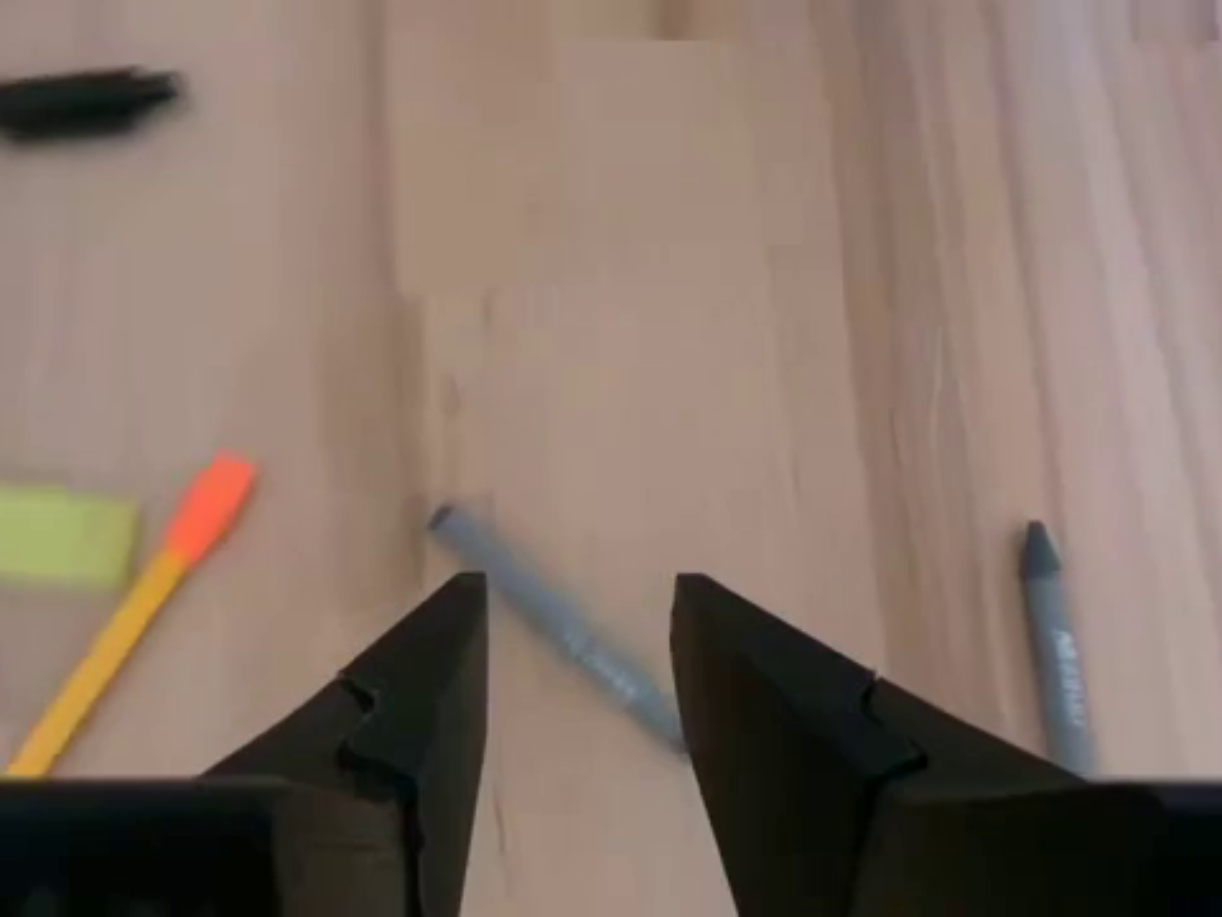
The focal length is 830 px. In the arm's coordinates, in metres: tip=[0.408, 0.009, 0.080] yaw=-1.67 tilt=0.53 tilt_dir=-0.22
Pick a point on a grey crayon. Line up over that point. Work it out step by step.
Grey crayon: at (548, 625)
Going straight down, the gripper lands at: (532, 605)
Offset right in the picture ≈ 0.003 m
Offset up in the picture ≈ -0.005 m
Picture right, in the arm's axes = (cos(yaw), sin(yaw)) = (cos(-1.67), sin(-1.67)) = (-0.099, -0.995)
Picture up, in the arm's axes = (-sin(yaw), cos(yaw)) = (0.995, -0.099)
Move = offset right × picture right + offset up × picture up = 0.003 × (-0.099, -0.995) + (-0.005) × (0.995, -0.099) = (-0.005, -0.002) m
Target = tip + move = (0.408, 0.009) + (-0.005, -0.002) = (0.403, 0.007) m
Length of the move = √((-0.005)² + (-0.002)²) = 0.005 m
Already lined up (within 0.02 m)? 0.005 < 0.02, so yes
